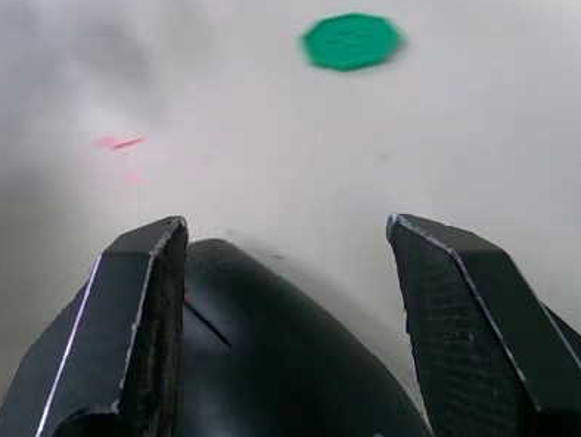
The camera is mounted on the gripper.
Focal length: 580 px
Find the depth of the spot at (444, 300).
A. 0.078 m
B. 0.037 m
A.
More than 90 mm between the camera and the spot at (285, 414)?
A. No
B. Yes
B.
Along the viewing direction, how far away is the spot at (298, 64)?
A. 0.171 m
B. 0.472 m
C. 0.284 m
C.
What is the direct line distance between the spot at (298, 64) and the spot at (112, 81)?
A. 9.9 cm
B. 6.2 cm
A.
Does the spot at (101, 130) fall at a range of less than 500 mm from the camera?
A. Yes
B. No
A.
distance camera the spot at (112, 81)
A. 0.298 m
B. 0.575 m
A.
